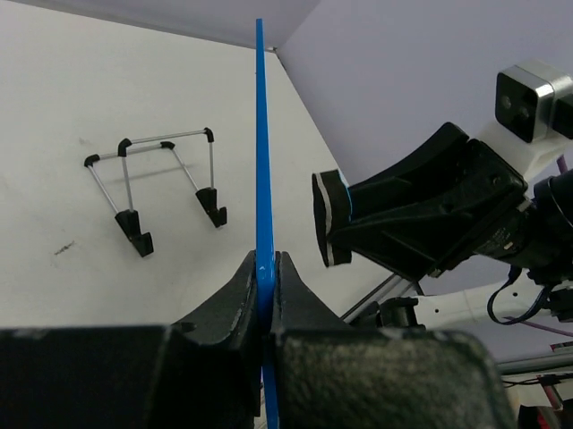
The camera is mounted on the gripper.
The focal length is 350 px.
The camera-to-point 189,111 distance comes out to 0.687 metres.
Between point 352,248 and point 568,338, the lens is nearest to point 352,248.
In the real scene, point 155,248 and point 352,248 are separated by 0.360 metres, point to point.
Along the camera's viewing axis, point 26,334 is 0.034 metres out.
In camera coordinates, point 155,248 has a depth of 0.519 metres.
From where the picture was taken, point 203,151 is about 0.666 metres away.
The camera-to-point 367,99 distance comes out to 0.930 metres.
